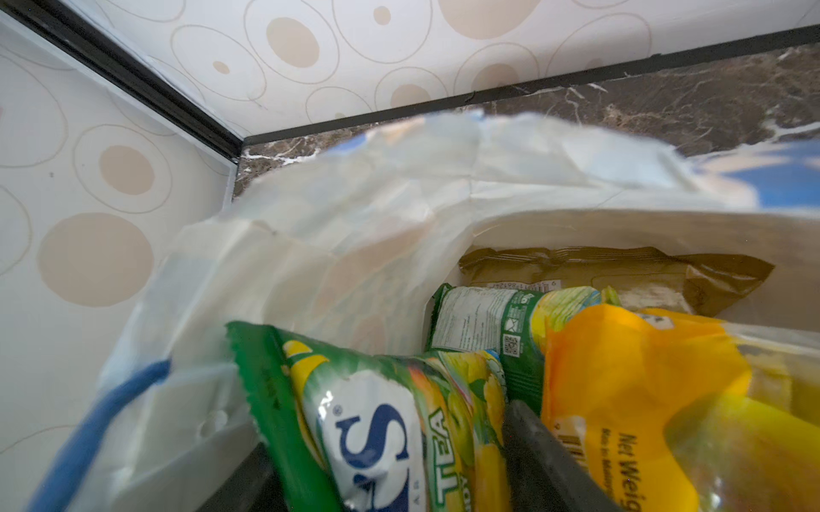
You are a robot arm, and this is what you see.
Decreasing the gripper's distance from the gold-brown foil bag at (x=622, y=274) requires a lateral move to the right.
In the frame, the green-yellow packet at (x=390, y=399) relative to the gold-brown foil bag at (x=622, y=274) is on the left.
The vertical direction in the picture that takes the gold-brown foil bag at (x=622, y=274) to the green-yellow packet at (x=390, y=399) is down.
toward the gold-brown foil bag at (x=622, y=274), the camera-relative depth direction for the green-yellow packet at (x=390, y=399): farther
